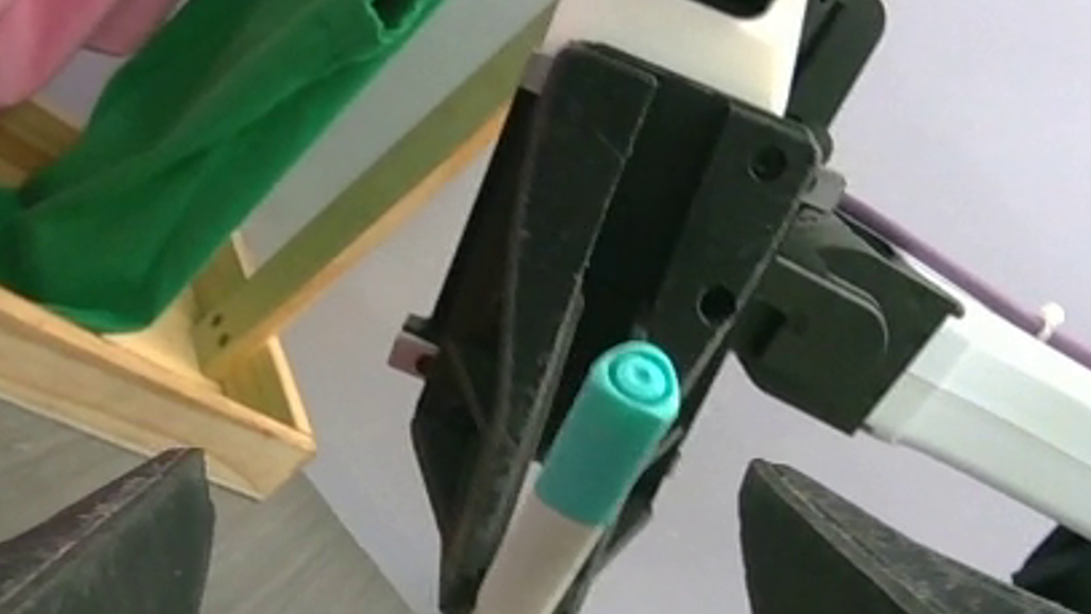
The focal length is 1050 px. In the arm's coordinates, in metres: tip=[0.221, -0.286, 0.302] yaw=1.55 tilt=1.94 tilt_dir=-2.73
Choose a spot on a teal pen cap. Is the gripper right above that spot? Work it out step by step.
Teal pen cap: pixel (623, 414)
Where the gripper would land: (473, 476)
Error right in the picture: about 0.004 m
Error up in the picture: about -0.007 m, after correcting for the viewing angle (in raw pixels, the point is above the landing spot)
Picture right, in the arm's axes = (cos(yaw), sin(yaw)) = (cos(1.55), sin(1.55)) = (0.021, 1.000)
Picture up, in the arm's axes = (-sin(yaw), cos(yaw)) = (-1.000, 0.021)
Move = error right * picture right + error up * picture up = 0.004 * (0.021, 1.000) + (-0.007) * (-1.000, 0.021) = (0.007, 0.004) m
Goal = tip + move = (0.221, -0.286) + (0.007, 0.004) = (0.228, -0.282) m
Length of the move = sqrt(0.007^2 + 0.004^2) = 0.008 m
Lined up (within 0.02 m)? 0.008 < 0.02, so yes
